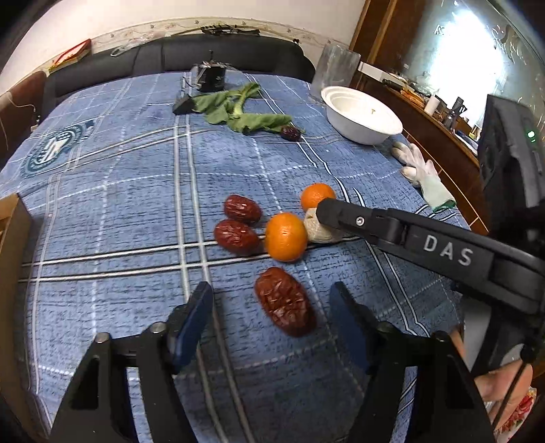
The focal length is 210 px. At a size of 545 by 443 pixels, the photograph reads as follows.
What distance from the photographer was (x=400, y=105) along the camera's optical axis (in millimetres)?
606

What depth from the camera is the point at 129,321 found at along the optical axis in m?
0.098

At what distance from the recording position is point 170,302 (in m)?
0.114

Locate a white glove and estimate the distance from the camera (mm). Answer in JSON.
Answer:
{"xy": [426, 177], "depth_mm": 253}

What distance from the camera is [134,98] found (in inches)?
11.02

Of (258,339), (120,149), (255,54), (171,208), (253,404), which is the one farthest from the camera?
(255,54)

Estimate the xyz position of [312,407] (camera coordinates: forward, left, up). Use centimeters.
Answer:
(8.7, -2.4, -10.3)

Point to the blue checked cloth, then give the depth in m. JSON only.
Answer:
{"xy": [119, 204], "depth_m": 0.143}

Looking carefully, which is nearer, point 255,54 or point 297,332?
point 297,332

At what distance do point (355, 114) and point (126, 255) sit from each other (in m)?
0.408

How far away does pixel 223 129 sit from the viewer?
0.242 m

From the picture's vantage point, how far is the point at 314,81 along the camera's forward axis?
0.366 m

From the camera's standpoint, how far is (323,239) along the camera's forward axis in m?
0.149

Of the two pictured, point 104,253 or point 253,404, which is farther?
point 104,253

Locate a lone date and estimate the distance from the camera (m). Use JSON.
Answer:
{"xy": [290, 133], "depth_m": 0.247}

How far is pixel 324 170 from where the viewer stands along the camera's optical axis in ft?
0.744

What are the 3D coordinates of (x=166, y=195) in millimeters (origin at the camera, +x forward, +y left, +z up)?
(158, 87, 28)

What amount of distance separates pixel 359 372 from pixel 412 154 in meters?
0.376

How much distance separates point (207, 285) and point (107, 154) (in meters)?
0.203

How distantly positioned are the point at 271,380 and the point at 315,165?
0.212 meters
